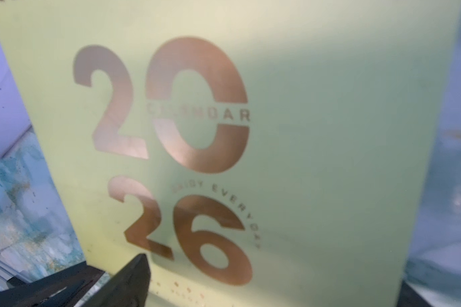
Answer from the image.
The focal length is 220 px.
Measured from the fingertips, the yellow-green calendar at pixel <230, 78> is 7.5 cm away.
